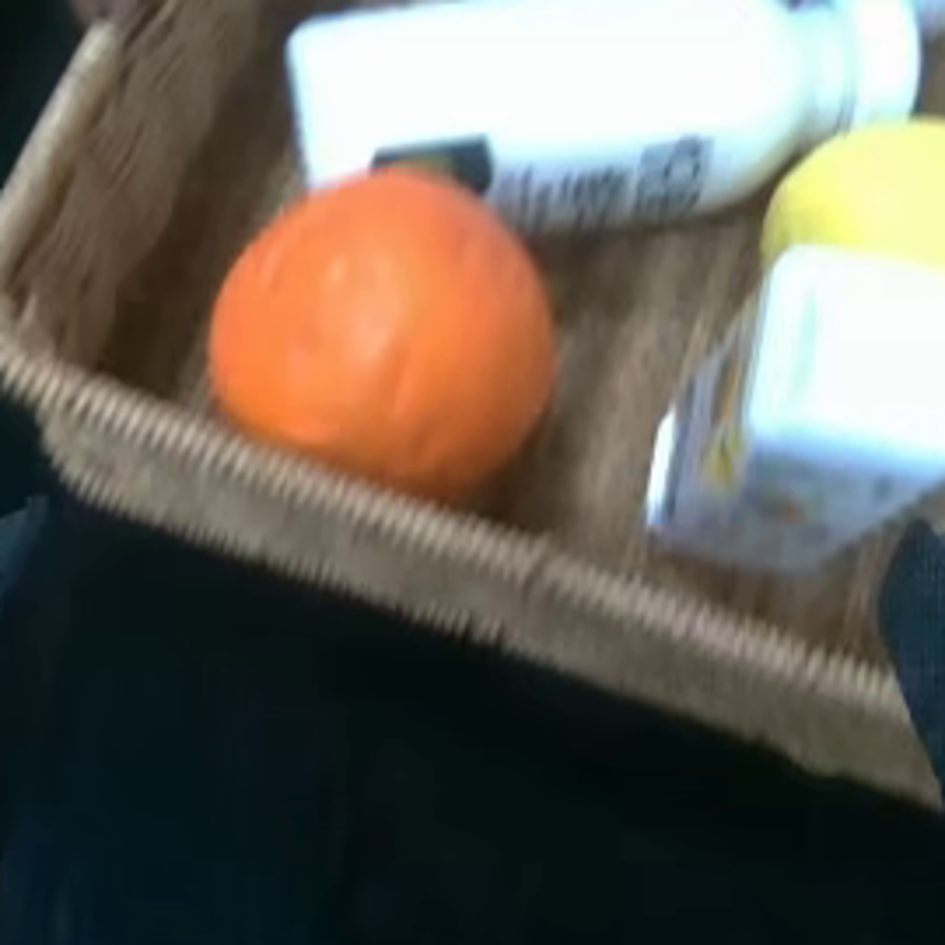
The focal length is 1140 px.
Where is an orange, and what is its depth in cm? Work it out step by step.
Pixel: (383, 355)
Endpoints: (235, 264), (552, 388)
Span in pixels = sqrt((552 - 235)**2 + (388 - 264)**2) = 340 px
Real span ~ 7.3 cm
Depth = focal length * real span / span in pixels = 1140 * 7.3 / 340 = 24.5 cm
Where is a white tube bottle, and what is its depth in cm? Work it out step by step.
Pixel: (610, 99)
Endpoints: (298, 144), (919, 61)
Span in pixels = sqrt((919 - 298)**2 + (144 - 61)**2) = 627 px
Real span ~ 15.2 cm
Depth = focal length * real span / span in pixels = 1140 * 15.2 / 627 = 27.6 cm
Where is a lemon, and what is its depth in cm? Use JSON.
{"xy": [911, 190], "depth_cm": 24.7}
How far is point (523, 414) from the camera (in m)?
0.246
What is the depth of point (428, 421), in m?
0.232
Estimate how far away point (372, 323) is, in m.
0.224
